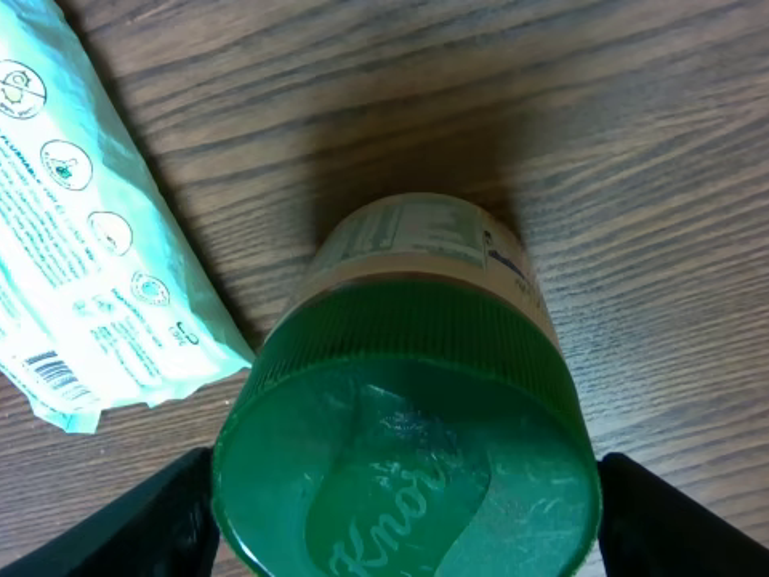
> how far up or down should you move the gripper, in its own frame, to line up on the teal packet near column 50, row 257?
Up 2.0 cm.
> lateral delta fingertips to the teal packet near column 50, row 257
Left 9.9 cm.
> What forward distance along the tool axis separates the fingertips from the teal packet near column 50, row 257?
5.8 cm.
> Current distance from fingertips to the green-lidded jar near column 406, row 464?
1.5 cm.
